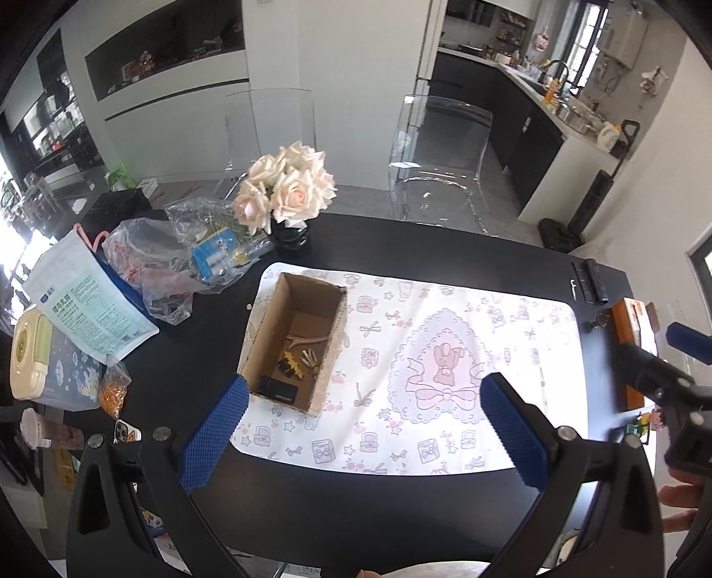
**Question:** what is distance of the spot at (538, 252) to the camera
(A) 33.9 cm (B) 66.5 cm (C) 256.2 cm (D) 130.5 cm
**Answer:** B

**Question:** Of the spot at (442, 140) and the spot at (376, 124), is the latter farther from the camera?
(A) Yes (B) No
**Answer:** A

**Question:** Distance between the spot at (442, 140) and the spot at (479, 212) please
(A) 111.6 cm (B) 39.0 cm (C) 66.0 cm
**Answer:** B

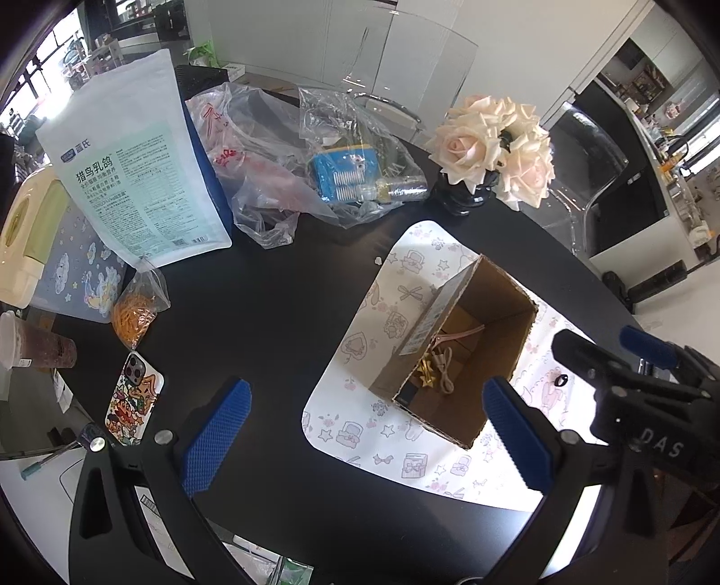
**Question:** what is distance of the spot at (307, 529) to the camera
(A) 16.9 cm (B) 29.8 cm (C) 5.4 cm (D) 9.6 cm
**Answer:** B

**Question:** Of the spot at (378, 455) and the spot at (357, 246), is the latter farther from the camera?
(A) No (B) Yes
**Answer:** B

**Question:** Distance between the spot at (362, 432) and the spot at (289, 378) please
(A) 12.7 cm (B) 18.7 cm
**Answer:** A

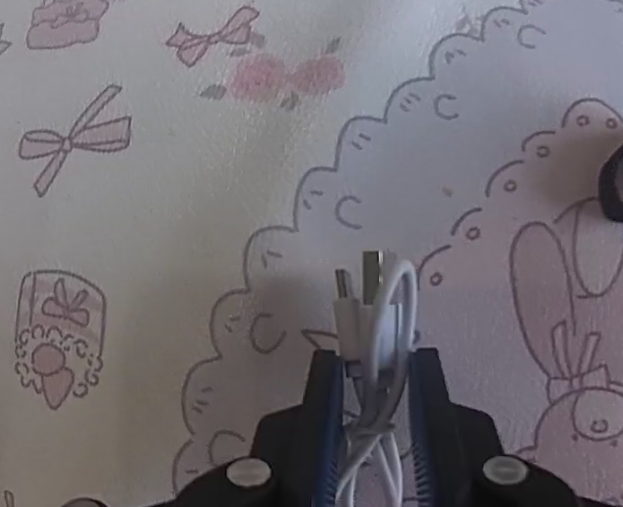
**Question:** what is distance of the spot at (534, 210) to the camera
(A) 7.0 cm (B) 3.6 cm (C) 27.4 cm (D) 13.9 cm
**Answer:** D

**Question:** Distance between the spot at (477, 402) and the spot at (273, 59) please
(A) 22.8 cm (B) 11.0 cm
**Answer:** B

